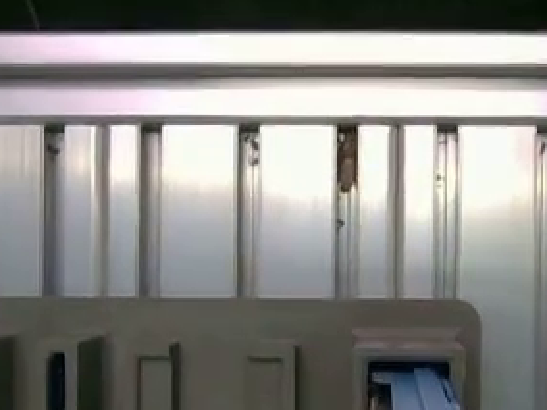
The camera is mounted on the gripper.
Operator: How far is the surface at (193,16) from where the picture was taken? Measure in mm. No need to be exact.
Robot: ~1193 mm
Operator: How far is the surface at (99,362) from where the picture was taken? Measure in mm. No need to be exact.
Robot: ~304 mm
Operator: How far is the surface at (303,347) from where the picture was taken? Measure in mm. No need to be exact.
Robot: ~295 mm
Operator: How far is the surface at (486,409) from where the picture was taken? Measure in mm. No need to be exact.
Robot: ~289 mm
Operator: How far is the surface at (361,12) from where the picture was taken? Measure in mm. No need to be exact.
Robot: ~1149 mm
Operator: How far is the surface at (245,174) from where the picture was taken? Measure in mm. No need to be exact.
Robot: ~318 mm
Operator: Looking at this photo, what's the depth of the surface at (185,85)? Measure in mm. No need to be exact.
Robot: ~321 mm
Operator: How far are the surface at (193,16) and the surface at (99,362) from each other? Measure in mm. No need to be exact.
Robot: ~953 mm
